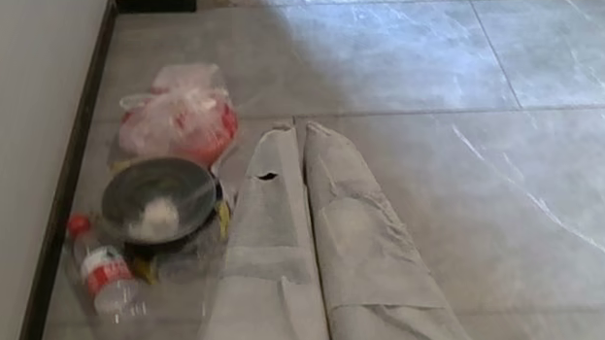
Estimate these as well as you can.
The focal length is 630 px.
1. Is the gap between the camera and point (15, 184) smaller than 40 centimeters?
nope
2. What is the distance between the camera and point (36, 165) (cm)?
roughly 84.8 centimeters
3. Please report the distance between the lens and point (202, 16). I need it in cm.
roughly 136.8 centimeters
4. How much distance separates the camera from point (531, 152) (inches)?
roughly 43.0 inches
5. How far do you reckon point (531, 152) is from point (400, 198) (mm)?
roughly 251 millimeters
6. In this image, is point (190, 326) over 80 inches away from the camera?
nope
